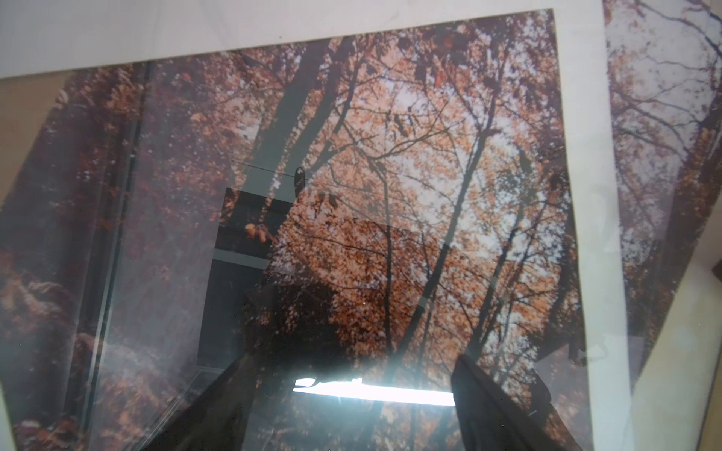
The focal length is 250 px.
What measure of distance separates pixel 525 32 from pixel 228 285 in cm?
17.1

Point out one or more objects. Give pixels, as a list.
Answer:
- clear glossy pane (371,392)

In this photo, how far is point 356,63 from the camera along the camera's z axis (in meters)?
0.110

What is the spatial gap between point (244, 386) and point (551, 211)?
0.150m

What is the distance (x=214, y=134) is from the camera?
105 millimetres

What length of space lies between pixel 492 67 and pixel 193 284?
159mm

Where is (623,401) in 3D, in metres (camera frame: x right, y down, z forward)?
(0.145, 0.088, 0.136)

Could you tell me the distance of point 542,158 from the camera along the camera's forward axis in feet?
0.396

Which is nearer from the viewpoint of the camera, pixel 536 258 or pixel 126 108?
pixel 126 108

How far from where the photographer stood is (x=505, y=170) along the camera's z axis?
119 millimetres

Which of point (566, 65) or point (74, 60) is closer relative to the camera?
point (74, 60)

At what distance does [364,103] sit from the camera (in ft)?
0.365

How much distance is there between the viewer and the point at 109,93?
3.95 inches

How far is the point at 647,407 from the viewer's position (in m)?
0.139

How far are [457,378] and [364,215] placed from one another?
6.8 cm

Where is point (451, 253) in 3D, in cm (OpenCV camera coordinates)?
(4.6, 1.2, 11.8)

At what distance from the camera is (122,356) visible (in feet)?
0.344
